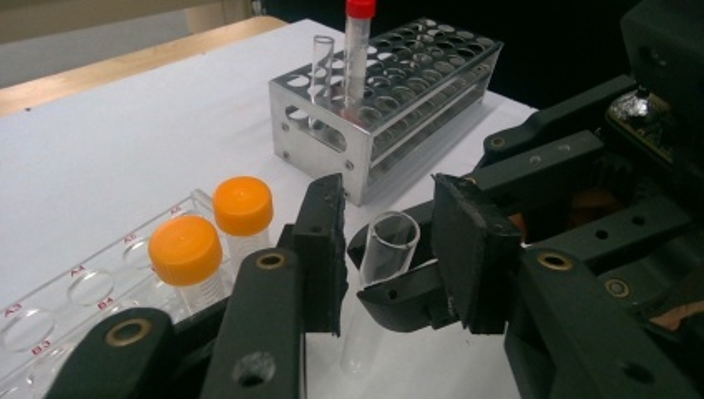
I need to know which is nearer the camera, the spot at (x=442, y=107) or the spot at (x=37, y=57). the spot at (x=442, y=107)
Checking: how far is the spot at (x=429, y=180) from my camera right now? 33.1 cm
The spot at (x=558, y=153) and the spot at (x=405, y=366): which of them is farther from the lens? the spot at (x=405, y=366)
